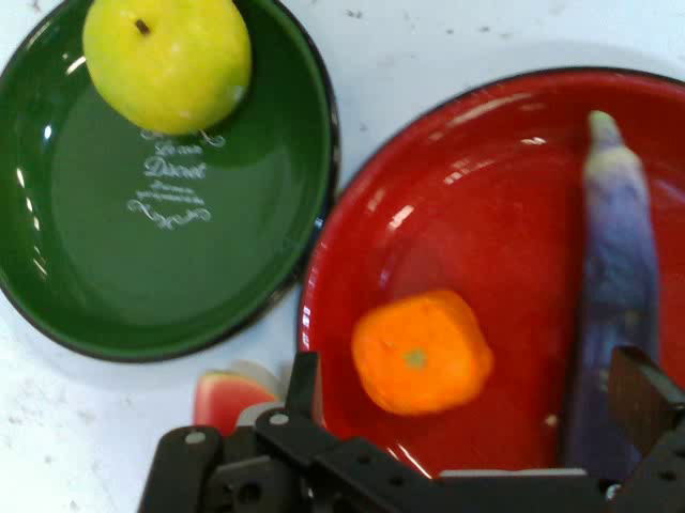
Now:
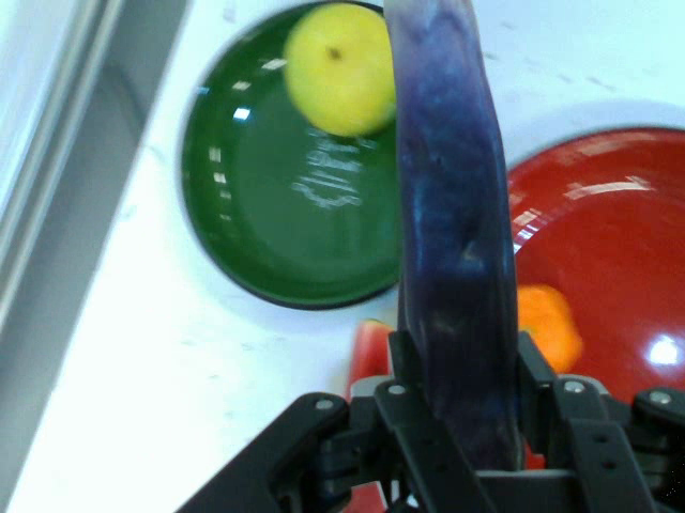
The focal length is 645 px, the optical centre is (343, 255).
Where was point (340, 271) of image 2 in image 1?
[194, 306]
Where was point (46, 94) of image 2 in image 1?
out of view
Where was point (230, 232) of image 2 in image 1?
[51, 272]
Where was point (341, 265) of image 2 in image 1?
[195, 297]
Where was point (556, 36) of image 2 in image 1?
out of view
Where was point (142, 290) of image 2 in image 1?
out of view
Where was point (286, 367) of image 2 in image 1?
[138, 436]
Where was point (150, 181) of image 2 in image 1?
out of view
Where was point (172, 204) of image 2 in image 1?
out of view
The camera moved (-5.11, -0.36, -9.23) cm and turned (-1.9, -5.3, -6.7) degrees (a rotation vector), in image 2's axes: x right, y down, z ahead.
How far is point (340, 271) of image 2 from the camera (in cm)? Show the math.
Match in image 1: (194, 306)
Lens distortion: small
Corrected for the turn = (194, 306) rotated by (1.9, 5.3, 6.7) degrees = (252, 270)
Shift in x = 252 - 340 = -88 px
Pixels from centre = 252 - 343 = -91 px
Depth = (focal length · move right - pixels from centre · move ahead) / shift = (645 · (-5.11) - (-91) · (-9.23)) / (-88) = (-3295.95 - 839.93) / (-88) = -4135.88 / (-88) = 47.0 cm
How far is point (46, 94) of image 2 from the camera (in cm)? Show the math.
Match in image 1: out of view, so can't triangulate
Depth by eye ≈ 61.2 cm
